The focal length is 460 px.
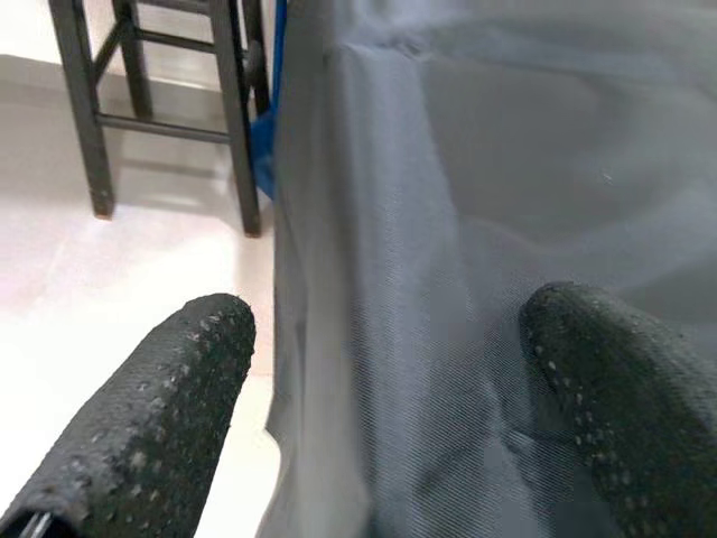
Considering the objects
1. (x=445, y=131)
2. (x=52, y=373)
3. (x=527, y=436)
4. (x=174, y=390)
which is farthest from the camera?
(x=52, y=373)

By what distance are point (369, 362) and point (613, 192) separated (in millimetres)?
90

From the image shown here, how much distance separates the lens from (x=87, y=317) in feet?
2.441

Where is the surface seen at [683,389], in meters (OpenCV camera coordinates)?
(0.044, 0.017, 0.063)

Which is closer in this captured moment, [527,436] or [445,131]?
[527,436]

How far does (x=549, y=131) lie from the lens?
135mm

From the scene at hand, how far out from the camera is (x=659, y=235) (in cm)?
12.3

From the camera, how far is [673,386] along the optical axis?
0.064 metres

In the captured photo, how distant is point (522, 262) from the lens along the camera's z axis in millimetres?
113

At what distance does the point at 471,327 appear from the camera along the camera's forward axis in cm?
9.8

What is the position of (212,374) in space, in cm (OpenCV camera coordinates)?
(-2.6, 1.8, 7.8)

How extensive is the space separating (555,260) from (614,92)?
0.239 ft

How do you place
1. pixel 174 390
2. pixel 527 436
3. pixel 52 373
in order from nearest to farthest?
pixel 174 390 → pixel 527 436 → pixel 52 373

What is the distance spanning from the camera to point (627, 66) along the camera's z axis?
15.5cm

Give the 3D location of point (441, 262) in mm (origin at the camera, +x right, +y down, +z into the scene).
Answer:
(17, -1, 103)

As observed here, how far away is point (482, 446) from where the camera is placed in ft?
0.284

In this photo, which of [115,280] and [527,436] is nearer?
[527,436]

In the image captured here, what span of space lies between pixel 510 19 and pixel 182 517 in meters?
0.165

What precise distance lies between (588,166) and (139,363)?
12.5 centimetres

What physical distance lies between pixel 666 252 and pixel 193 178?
0.935m

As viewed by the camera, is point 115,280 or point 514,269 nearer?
point 514,269

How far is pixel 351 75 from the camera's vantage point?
0.122 m

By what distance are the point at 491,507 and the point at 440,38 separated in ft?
0.432
